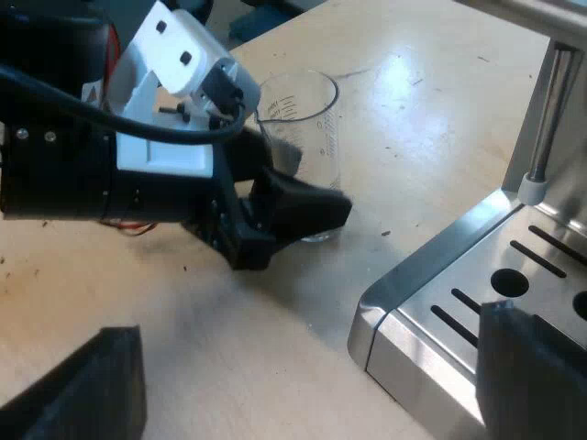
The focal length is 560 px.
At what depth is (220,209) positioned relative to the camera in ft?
0.970

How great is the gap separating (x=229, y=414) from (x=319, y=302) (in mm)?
91

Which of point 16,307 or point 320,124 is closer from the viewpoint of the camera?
point 320,124

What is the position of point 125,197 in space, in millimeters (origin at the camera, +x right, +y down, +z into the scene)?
(-90, -17, 286)

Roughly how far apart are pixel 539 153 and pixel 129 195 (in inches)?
8.12

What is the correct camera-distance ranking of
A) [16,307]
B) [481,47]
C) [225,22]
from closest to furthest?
[16,307], [481,47], [225,22]

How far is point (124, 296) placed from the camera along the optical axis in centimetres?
39.5

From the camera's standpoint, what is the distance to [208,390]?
0.338 m

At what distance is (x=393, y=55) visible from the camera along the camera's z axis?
0.553 meters

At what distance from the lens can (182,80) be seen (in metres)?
0.259

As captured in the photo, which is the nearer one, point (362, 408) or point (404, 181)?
point (362, 408)

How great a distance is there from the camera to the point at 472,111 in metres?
0.481

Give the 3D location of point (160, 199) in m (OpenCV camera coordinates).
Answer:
(-0.074, -0.016, 0.297)

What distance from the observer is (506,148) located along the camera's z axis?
446 mm

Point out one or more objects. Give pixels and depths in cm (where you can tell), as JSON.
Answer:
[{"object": "measuring glass", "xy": [306, 115]}, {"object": "steam wand", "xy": [548, 119], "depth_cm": 26.6}, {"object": "wooden table", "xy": [229, 348], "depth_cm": 35.6}]

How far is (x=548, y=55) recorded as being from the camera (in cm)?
27.7

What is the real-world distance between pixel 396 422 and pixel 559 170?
0.162 m

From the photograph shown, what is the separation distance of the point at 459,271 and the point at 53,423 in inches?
10.24
